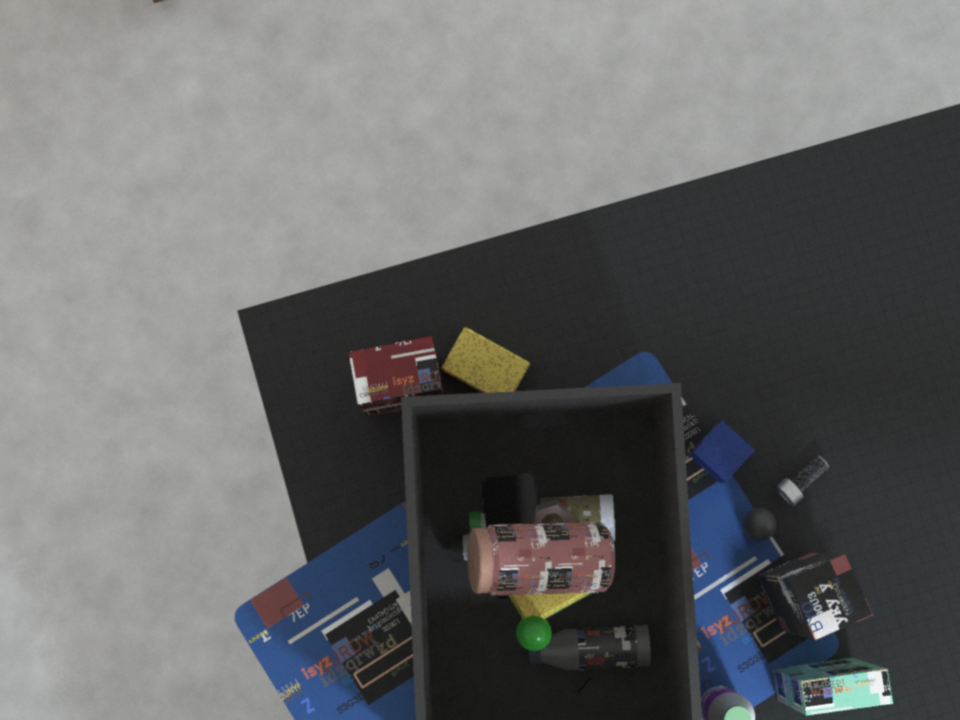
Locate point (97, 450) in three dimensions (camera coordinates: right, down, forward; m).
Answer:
(-0.649, 0.154, 2.880)

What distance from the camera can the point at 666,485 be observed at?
1913 mm

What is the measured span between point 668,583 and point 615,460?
169 millimetres

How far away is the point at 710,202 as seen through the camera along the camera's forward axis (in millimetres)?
2064

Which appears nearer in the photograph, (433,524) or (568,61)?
(433,524)

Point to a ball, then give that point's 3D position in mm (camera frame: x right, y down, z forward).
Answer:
(759, 524), at (327, 192, 1982)

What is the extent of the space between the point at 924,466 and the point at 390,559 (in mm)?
648

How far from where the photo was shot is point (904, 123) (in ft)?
6.807

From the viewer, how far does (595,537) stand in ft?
5.987

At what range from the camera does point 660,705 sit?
6.548 ft

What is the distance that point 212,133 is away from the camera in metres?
2.939

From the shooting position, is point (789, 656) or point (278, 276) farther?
point (278, 276)

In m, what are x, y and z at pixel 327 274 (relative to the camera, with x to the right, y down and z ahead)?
(-0.262, -0.147, 2.912)

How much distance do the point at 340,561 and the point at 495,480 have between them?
227 millimetres

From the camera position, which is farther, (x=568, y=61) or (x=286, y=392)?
(x=568, y=61)

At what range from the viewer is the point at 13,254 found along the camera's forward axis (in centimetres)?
291.6

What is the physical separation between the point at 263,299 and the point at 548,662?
113.6 centimetres

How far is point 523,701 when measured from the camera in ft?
6.550
